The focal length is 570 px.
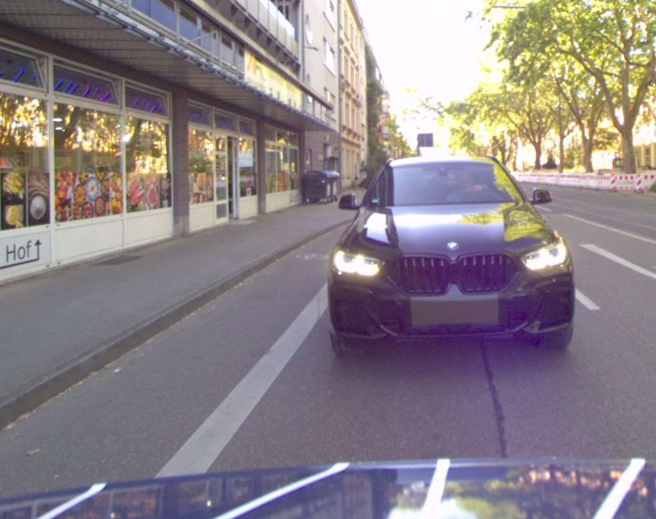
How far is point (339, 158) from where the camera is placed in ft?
120

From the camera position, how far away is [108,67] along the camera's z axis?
9562 millimetres

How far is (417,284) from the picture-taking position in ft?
14.6

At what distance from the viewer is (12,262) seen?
8196 millimetres

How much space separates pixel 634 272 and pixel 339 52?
30592 mm

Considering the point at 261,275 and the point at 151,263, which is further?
the point at 151,263

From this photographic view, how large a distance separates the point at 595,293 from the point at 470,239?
3.49m

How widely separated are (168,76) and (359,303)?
7.45 meters

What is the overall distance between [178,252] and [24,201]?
3.64 m

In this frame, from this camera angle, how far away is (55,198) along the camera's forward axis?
8919mm

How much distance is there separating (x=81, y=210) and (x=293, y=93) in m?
8.89

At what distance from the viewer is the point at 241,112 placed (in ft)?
54.3

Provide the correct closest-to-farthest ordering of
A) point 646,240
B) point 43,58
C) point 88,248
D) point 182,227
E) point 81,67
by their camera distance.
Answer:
point 43,58, point 81,67, point 88,248, point 646,240, point 182,227

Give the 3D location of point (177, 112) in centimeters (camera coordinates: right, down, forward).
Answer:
(-292, -311, 1251)

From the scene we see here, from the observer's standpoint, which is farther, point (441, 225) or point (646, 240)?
point (646, 240)

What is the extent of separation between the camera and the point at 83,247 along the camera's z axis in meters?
9.73

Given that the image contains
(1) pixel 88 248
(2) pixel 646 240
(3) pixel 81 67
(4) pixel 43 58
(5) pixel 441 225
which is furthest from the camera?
(2) pixel 646 240

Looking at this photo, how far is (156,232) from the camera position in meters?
12.2

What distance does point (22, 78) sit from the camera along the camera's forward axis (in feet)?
31.7

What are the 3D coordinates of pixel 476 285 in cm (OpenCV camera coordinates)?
(114, 19, 421)

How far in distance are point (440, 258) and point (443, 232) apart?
0.74 meters

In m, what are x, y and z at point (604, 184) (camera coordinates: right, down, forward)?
(19.60, -5.00, 36.95)

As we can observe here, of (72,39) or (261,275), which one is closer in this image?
(72,39)
